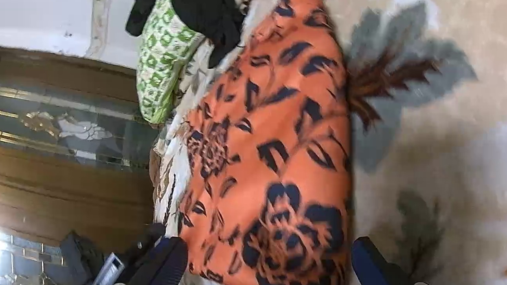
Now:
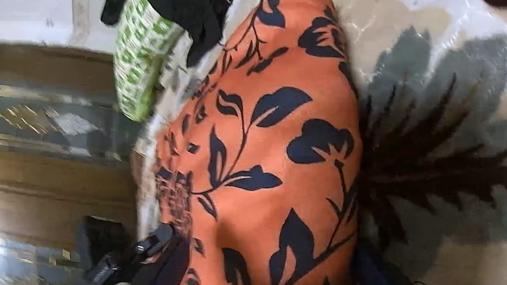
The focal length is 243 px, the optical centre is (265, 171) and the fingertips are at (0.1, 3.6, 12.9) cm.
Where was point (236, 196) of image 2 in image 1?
[267, 110]
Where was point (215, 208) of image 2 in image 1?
[250, 125]
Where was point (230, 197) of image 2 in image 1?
[262, 112]
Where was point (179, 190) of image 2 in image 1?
[214, 136]
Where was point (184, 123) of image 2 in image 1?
[218, 91]
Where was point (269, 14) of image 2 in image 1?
[284, 9]
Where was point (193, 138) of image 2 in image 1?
[230, 92]
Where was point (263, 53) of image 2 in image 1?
[281, 32]
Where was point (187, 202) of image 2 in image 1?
[224, 136]
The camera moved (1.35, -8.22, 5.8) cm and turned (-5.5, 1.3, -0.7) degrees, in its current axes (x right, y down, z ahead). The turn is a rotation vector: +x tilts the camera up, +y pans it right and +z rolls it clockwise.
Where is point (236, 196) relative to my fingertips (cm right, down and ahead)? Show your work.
Same point in image 1: (267, 110)
Lens distortion: small
Without the rotation = (267, 110) rotated by (5.5, -1.3, 0.7) degrees = (262, 85)
Disparity in y = 85 - 196 = -111 px
Pixels from centre = 85 - 171 = -86 px
Depth = (focal length * move down - pixels from centre * move ahead) / disparity = (243 * (-8.22) - (-86) * 5.8) / (-111) = (-1997.46 - (-498.8)) / (-111) = -1498.66 / (-111) = 13.5 cm
Right of the camera = (x - centre x) * depth / focal length = (236 - 265) * 13.5 / 243 = -1.6 cm
Down from the camera = (y - centre y) * depth / focal length = (196 - 171) * 13.5 / 243 = 1.4 cm
From the fingertips = (right, down, depth) - fingertips = (-1.6, 1.4, 13.5) - (0.1, 3.6, 12.9) = (-1.7, -2.2, 0.6) cm
Is that point where the fingertips would close? no
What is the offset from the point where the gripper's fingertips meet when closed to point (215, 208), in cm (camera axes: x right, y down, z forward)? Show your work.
Same point in image 1: (250, 125)
Lens distortion: small
Without the rotation = (250, 125) rotated by (5.5, -1.3, 0.7) degrees = (245, 100)
Disparity in y = 100 - 208 = -108 px
Pixels from centre = 100 - 171 = -71 px
Depth = (focal length * move down - pixels from centre * move ahead) / disparity = (243 * (-8.22) - (-71) * 5.8) / (-108) = (-1997.46 - (-411.8)) / (-108) = -1585.66 / (-108) = 14.7 cm
Right of the camera = (x - centre x) * depth / focal length = (215 - 265) * 14.7 / 243 = -3.0 cm
Down from the camera = (y - centre y) * depth / focal length = (208 - 171) * 14.7 / 243 = 2.2 cm
From the fingertips = (right, down, depth) - fingertips = (-3.0, 2.2, 14.7) - (0.1, 3.6, 12.9) = (-3.1, -1.4, 1.8) cm
Is that point where the fingertips would close? no
